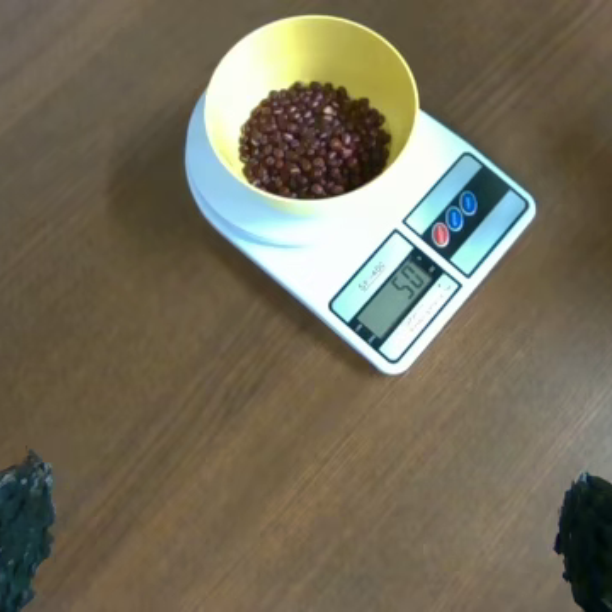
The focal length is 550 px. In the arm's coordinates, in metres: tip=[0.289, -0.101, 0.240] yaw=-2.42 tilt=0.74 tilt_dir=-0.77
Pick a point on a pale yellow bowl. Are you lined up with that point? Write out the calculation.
Pale yellow bowl: pixel (311, 48)
Going straight down, the gripper lands at: (343, 477)
Offset right in the picture ≈ -0.016 m
Offset up in the picture ≈ 0.253 m
Picture right, in the arm's axes = (cos(yaw), sin(yaw)) = (cos(-2.42), sin(-2.42)) = (-0.751, -0.661)
Picture up, in the arm's axes = (-sin(yaw), cos(yaw)) = (0.661, -0.751)
Move = offset right × picture right + offset up × picture up = -0.016 × (-0.751, -0.661) + 0.253 × (0.661, -0.751) = (0.179, -0.179) m
Target = tip + move = (0.289, -0.101) + (0.179, -0.179) = (0.468, -0.280) m
Distance to move = √(0.179² + (-0.179)²) = 0.253 m
Lined up (within 0.02 m)? 0.253 ≥ 0.02, so no
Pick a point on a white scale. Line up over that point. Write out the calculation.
White scale: pixel (385, 271)
Going straight down, the gripper lands at: (343, 477)
Offset right in the picture ≈ 0.027 m
Offset up in the picture ≈ 0.124 m
Picture right, in the arm's axes = (cos(yaw), sin(yaw)) = (cos(-2.42), sin(-2.42)) = (-0.751, -0.661)
Picture up, in the arm's axes = (-sin(yaw), cos(yaw)) = (0.661, -0.751)
Move = offset right × picture right + offset up × picture up = 0.027 × (-0.751, -0.661) + 0.124 × (0.661, -0.751) = (0.062, -0.111) m
Target = tip + move = (0.289, -0.101) + (0.062, -0.111) = (0.351, -0.212) m
Distance to move = √(0.062² + (-0.111)²) = 0.127 m
Lined up before the move (within 0.02 m)? 0.127 ≥ 0.02, so no
